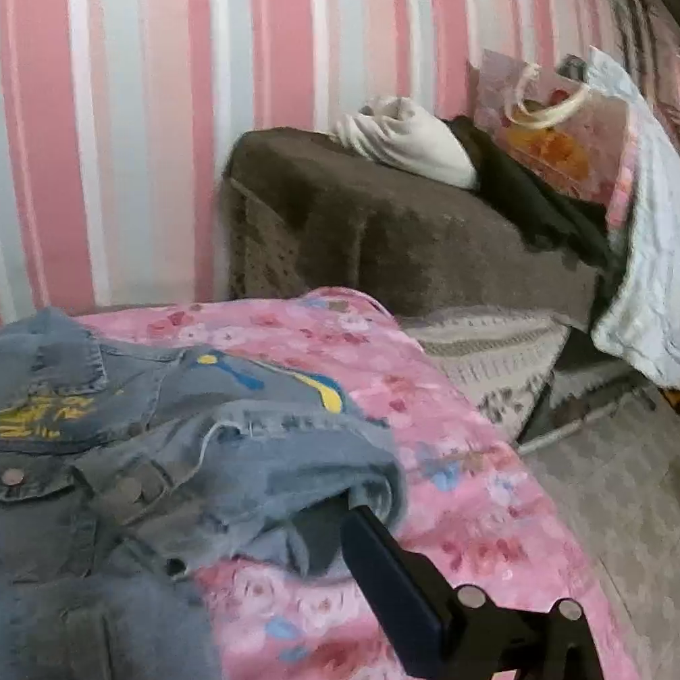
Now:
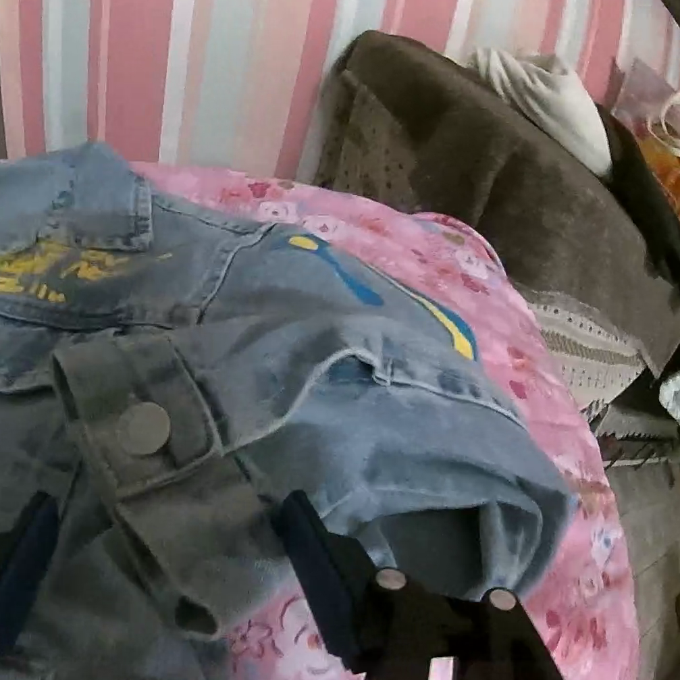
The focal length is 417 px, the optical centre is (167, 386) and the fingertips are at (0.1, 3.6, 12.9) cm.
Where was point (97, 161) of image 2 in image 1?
[56, 325]
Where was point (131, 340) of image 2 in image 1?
[110, 448]
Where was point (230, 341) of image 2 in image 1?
[164, 436]
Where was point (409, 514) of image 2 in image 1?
[307, 508]
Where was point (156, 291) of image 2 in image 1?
[118, 417]
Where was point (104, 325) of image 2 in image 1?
[90, 445]
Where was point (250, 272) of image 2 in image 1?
[175, 389]
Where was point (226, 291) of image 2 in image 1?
[161, 406]
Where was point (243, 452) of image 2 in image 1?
[183, 488]
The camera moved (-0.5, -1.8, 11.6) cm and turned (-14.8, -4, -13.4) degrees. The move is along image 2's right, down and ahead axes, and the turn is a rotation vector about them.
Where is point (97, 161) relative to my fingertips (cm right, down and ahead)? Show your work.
Same point in image 1: (56, 325)
Lens distortion: too large to triangulate
Estimated depth ≈ 28.6 cm
Right of the camera ≈ -5.4 cm
Down from the camera ≈ -17.5 cm
From the fingertips = (right, down, depth) - fingertips = (-5.4, -17.5, 28.6) - (0.1, 3.6, 12.9) = (-5.5, -21.1, 15.7) cm
Would closing now pinch that exact spot? no
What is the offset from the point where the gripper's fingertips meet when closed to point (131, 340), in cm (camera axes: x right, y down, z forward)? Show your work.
Same point in image 1: (110, 448)
Lens distortion: too large to triangulate
Estimated depth ≈ 13.4 cm
Right of the camera = (x - centre x) · depth / focal length = (131 - 167) · 13.4 / 417 = -1.2 cm
Down from the camera = (y - centre y) · depth / focal length = (340 - 386) · 13.4 / 417 = -1.5 cm
From the fingertips = (right, down, depth) - fingertips = (-1.2, -1.5, 13.4) - (0.1, 3.6, 12.9) = (-1.3, -5.1, 0.5) cm
Would closing now pinch that exact spot? no
